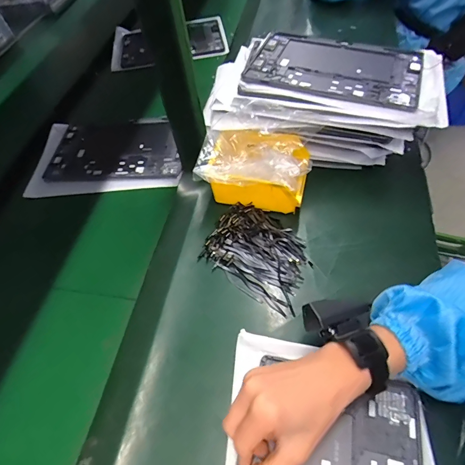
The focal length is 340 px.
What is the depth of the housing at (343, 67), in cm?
53.1
